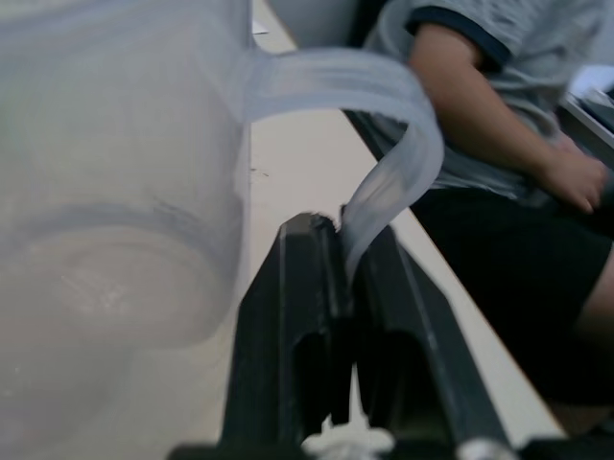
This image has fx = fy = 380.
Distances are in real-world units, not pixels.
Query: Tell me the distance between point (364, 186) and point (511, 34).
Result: 66.3 cm.
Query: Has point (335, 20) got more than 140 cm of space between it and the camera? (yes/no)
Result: No.
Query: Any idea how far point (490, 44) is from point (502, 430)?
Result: 66.0 cm.
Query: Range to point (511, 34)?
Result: 58.4 cm.
